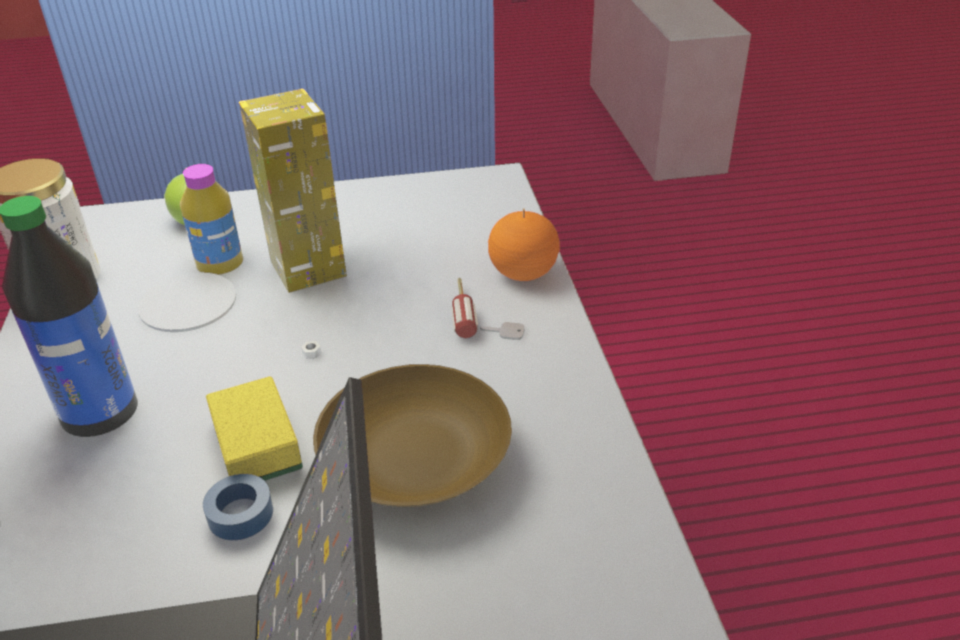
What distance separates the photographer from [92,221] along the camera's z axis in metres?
1.073

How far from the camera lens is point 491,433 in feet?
2.475

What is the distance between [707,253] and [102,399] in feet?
5.255

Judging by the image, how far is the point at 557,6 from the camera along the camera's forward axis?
11.422 ft

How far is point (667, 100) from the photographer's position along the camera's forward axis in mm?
2235

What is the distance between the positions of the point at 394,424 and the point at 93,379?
0.256 metres

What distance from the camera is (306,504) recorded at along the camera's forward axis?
0.556m

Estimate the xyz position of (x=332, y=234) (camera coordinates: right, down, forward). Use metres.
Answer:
(-0.154, -0.089, 0.932)

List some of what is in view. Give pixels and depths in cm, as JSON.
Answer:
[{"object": "screwdriver", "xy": [464, 314], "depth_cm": 87.5}, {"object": "sponge", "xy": [254, 430], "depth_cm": 73.9}]

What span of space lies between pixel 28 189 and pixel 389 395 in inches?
16.38

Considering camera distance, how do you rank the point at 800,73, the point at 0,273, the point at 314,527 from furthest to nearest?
the point at 800,73 → the point at 0,273 → the point at 314,527

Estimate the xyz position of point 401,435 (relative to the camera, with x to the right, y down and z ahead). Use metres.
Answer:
(-0.068, 0.100, 0.772)

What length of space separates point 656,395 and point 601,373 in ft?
3.000

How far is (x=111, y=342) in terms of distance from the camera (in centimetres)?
76.0

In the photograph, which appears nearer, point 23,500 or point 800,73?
point 23,500

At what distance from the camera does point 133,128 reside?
1308 mm

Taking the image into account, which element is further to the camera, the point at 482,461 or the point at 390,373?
the point at 390,373

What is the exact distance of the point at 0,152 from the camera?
2.588m
